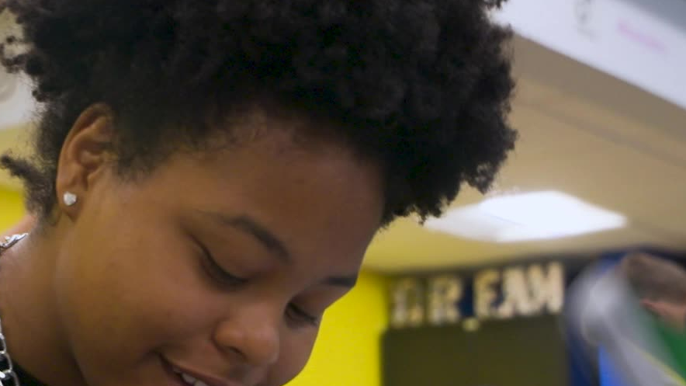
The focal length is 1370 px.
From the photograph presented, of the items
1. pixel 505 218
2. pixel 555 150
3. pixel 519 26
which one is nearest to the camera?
pixel 519 26

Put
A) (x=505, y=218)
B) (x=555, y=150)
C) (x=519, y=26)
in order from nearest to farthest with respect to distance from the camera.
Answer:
1. (x=519, y=26)
2. (x=555, y=150)
3. (x=505, y=218)

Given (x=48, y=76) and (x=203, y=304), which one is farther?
(x=48, y=76)

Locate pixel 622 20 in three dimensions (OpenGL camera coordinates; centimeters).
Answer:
(97, 60, -496)

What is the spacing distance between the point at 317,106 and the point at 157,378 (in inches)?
8.9

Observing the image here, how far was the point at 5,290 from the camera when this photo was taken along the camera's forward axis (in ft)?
3.67

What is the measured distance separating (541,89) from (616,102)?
342 millimetres

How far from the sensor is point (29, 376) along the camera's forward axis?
1.09m

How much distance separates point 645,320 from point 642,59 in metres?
4.55

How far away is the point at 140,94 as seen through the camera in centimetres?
103

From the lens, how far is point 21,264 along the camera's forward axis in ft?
3.68

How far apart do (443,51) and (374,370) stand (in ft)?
24.6

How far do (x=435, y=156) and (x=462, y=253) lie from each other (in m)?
7.00

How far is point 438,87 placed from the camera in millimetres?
1059

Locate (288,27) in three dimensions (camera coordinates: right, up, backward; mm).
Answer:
(-39, 117, -983)

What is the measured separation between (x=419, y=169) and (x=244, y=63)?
189 mm

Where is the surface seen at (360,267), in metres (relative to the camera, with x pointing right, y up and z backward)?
(0.01, -0.06, -1.06)

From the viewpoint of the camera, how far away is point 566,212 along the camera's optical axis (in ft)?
23.9

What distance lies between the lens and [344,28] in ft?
3.27

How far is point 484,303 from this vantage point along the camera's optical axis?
8.40 metres

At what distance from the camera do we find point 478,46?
1105 mm

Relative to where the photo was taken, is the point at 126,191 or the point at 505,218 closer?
the point at 126,191

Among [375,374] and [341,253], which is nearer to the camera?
[341,253]
